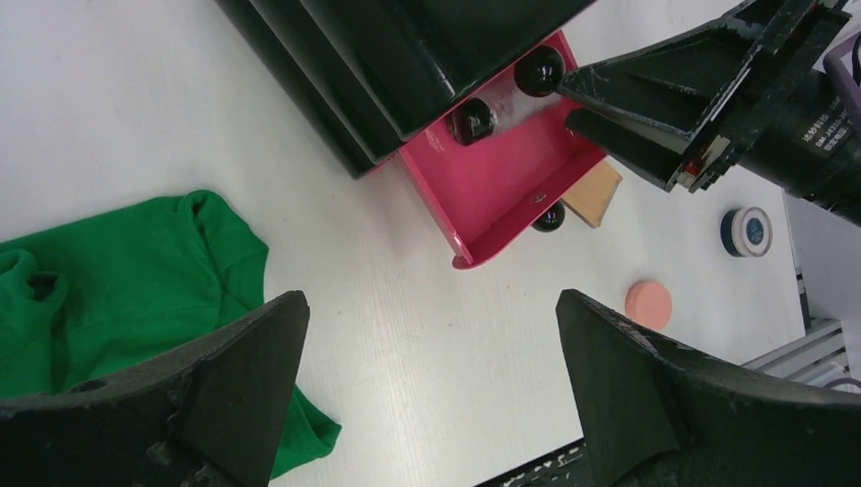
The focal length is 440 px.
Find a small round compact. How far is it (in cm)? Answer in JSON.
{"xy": [745, 225], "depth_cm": 54.1}
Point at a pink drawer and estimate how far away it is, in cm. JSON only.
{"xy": [491, 183], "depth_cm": 35.7}
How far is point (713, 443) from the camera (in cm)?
6.6
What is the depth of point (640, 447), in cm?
9.0
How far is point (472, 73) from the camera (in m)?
0.212
